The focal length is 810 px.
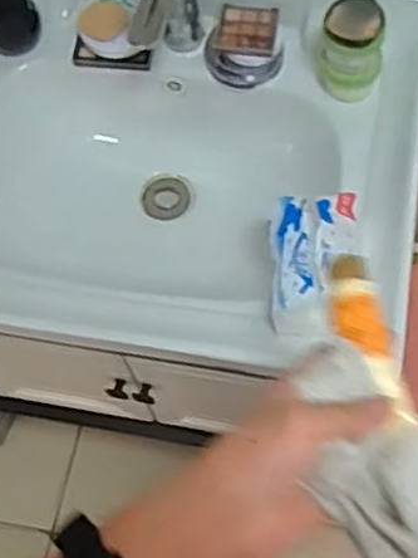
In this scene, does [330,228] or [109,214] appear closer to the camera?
[330,228]

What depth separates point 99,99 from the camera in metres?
1.008

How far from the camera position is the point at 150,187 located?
1.048 m

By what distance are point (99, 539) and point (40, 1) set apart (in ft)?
2.508

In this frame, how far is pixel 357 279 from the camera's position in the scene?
517mm

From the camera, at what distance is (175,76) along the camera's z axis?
0.993 metres

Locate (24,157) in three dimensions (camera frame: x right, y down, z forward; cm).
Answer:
(-22.5, -14.8, 99.3)

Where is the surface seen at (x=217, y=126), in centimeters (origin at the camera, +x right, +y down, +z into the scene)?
(1.1, -19.3, 101.9)

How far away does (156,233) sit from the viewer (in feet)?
3.404

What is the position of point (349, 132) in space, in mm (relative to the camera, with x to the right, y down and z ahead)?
(164, -171, 932)

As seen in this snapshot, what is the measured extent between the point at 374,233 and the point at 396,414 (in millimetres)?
379

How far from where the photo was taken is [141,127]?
102.1 centimetres

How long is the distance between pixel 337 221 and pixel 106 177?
34.8 centimetres

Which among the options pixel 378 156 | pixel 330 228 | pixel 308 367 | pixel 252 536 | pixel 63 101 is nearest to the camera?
pixel 252 536

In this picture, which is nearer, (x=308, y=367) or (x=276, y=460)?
(x=276, y=460)

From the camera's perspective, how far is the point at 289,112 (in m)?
0.990

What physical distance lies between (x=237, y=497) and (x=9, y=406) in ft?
3.006

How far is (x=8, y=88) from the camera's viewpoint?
0.979 metres

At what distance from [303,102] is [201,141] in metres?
0.140

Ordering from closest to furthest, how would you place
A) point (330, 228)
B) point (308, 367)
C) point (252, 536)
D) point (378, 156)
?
1. point (252, 536)
2. point (308, 367)
3. point (330, 228)
4. point (378, 156)

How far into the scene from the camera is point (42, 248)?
999 millimetres

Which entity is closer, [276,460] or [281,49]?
[276,460]

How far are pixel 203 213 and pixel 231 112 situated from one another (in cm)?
13.4
